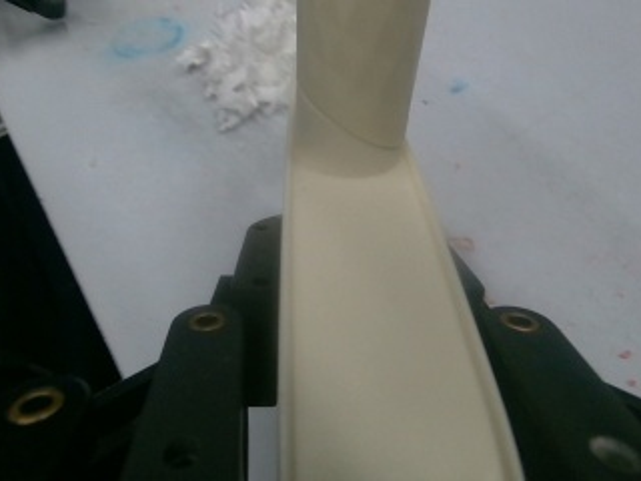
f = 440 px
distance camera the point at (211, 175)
Close to 22.7 cm.
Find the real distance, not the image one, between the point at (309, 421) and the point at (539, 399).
Close to 3.1 cm.
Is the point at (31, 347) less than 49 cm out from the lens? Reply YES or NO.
YES.
